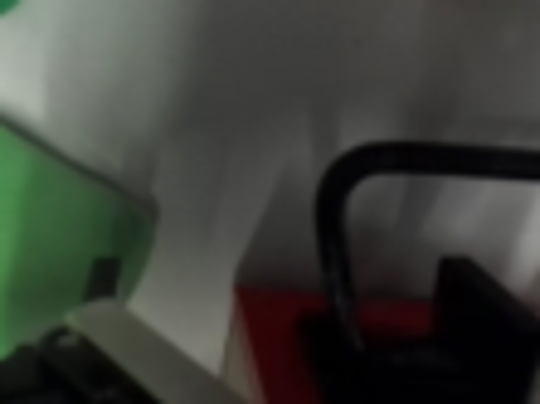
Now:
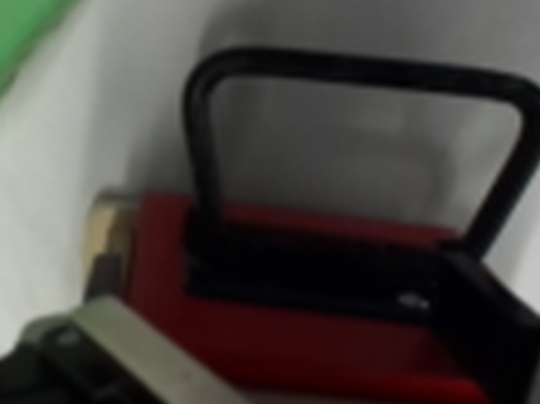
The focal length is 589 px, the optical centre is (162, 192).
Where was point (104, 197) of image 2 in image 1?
out of view
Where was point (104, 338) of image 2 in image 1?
on the gripper
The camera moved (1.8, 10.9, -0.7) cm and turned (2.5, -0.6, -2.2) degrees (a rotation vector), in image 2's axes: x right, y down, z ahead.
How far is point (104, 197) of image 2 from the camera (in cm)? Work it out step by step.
Same point in image 1: out of view, so can't triangulate
Estimated depth ~ 23.7 cm
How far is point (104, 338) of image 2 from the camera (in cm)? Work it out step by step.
Same point in image 1: it moves with the camera, so can't triangulate
Estimated depth ~ 10.3 cm
